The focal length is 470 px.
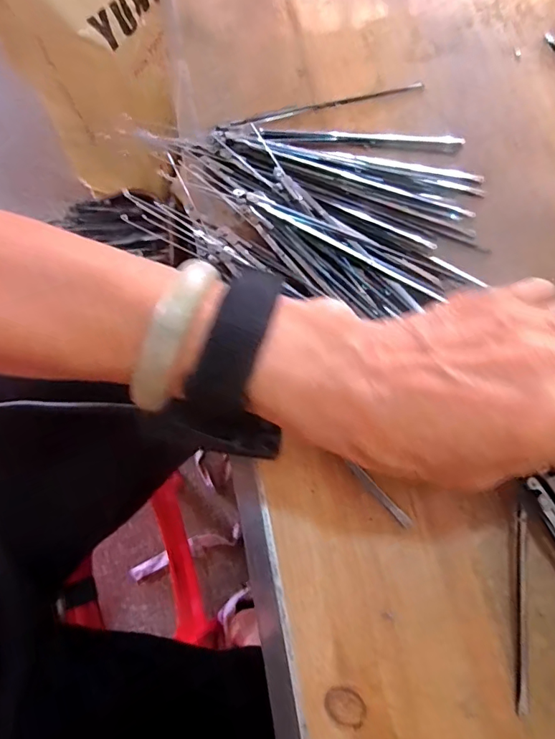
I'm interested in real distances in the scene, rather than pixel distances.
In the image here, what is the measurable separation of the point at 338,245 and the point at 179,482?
645 millimetres

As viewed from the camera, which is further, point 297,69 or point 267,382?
point 297,69

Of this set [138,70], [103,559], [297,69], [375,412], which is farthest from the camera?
[103,559]

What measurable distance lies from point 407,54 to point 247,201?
0.21 meters

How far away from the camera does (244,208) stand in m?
0.31

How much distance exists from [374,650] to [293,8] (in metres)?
0.48

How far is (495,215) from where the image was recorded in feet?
1.08

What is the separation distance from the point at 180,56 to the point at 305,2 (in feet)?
0.39

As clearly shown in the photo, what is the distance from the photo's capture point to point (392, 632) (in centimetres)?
25.9

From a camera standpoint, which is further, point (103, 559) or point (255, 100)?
point (103, 559)

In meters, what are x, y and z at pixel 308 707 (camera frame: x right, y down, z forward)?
(0.015, 0.170, 0.249)

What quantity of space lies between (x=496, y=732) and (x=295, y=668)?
0.333 ft

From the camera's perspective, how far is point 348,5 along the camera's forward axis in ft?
1.28

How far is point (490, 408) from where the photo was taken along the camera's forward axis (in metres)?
0.17

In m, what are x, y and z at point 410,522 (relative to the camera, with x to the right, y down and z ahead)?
(0.074, 0.084, 0.271)

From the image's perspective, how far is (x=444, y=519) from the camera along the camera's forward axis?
27.2cm

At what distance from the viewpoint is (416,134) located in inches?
13.74

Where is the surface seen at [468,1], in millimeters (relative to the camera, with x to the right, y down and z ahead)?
(161, -313, 385)

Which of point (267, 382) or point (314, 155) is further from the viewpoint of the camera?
point (314, 155)

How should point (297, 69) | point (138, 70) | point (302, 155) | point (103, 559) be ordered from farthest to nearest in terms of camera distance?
point (103, 559), point (138, 70), point (297, 69), point (302, 155)

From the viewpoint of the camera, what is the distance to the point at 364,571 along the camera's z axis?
10.60 inches

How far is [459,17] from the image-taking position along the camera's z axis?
14.97 inches

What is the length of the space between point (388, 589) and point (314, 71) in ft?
1.24
